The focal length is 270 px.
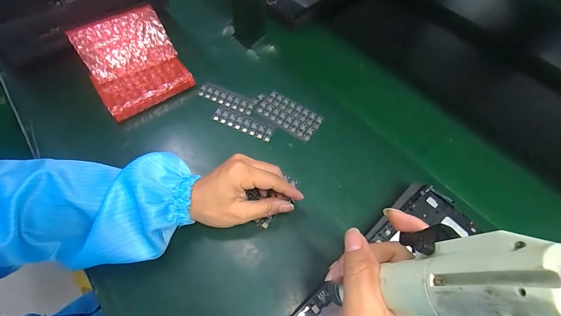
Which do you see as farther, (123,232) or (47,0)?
(47,0)

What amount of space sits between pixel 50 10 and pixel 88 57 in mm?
79

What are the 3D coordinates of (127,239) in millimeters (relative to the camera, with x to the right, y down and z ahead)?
(-155, 82, 269)

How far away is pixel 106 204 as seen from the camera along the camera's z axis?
0.258 meters

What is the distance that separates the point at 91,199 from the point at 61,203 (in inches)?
1.06

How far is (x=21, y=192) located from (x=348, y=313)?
1.000 feet

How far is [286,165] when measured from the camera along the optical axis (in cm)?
35.2

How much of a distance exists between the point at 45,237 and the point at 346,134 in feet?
1.241

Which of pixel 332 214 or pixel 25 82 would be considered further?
pixel 25 82

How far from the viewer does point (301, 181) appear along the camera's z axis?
1.117ft

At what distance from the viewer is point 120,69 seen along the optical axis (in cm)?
39.6

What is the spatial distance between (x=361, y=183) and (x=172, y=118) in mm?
289

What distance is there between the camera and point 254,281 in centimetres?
29.7

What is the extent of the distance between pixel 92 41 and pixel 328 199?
392 mm

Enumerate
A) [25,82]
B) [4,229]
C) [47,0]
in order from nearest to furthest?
[4,229], [47,0], [25,82]

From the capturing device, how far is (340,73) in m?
0.458

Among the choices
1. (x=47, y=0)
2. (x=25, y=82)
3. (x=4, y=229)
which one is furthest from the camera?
(x=25, y=82)

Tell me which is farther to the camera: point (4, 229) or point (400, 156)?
point (400, 156)

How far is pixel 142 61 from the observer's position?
403 mm

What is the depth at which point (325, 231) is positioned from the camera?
310 millimetres

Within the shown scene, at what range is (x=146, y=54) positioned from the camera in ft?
1.325

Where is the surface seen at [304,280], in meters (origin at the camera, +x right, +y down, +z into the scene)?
(0.027, 0.133, 0.291)

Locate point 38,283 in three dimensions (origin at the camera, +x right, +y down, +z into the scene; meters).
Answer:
(-0.431, 0.223, 0.474)
